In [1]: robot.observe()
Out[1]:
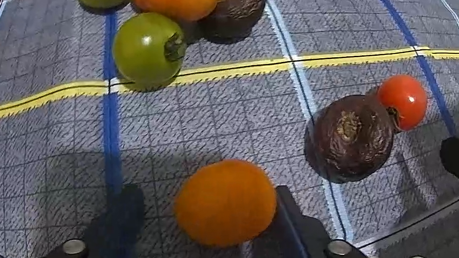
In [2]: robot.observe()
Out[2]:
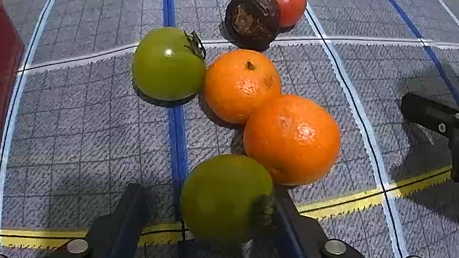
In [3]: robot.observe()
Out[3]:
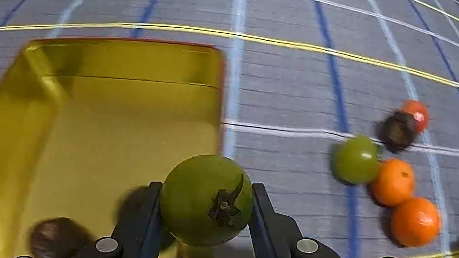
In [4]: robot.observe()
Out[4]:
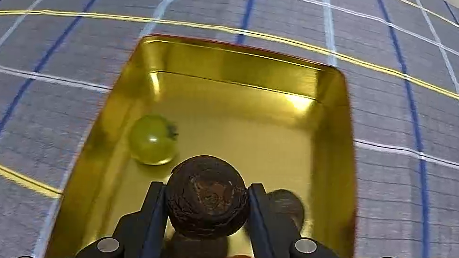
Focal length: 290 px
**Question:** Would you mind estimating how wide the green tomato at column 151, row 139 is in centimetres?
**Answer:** 3.5

